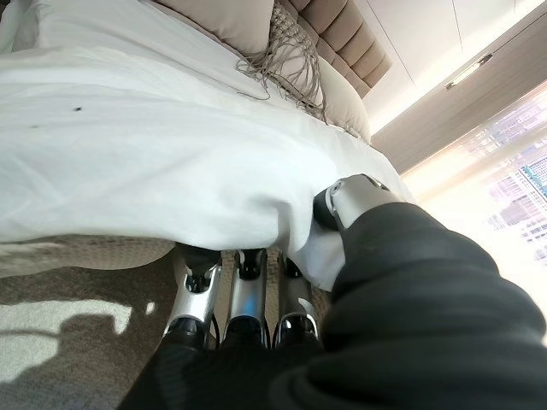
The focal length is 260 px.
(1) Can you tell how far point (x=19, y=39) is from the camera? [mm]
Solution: 311
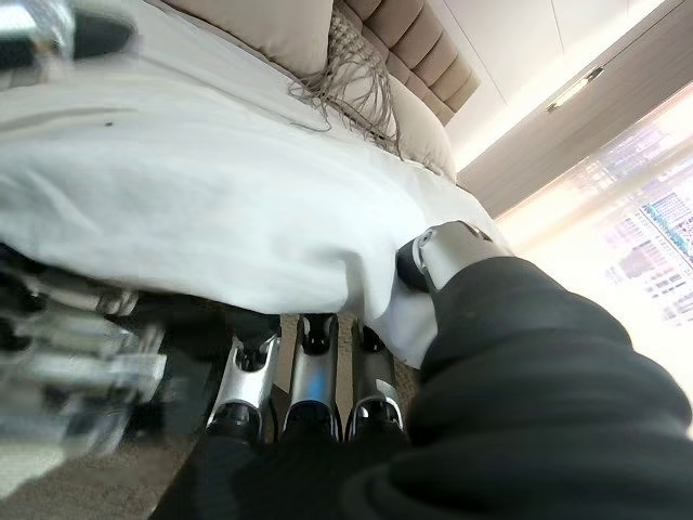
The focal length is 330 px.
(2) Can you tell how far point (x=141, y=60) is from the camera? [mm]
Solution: 427
